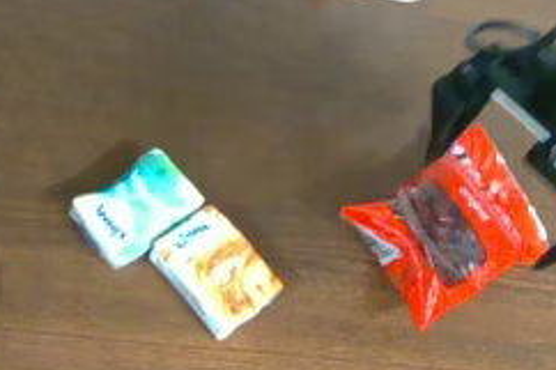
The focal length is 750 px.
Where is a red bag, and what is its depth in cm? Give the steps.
Pixel: (453, 233)
Opposite edges: (417, 178), (486, 286)
Apparent size = sqrt((486 - 417)**2 + (286 - 178)**2) = 128 px
Real size ~ 8.3 cm
Distance from the camera = focal length * real size / apparent size = 750 * 8.3 / 128 = 48.6 cm
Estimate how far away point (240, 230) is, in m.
0.536
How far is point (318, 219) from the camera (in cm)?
55.7
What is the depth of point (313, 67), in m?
0.632
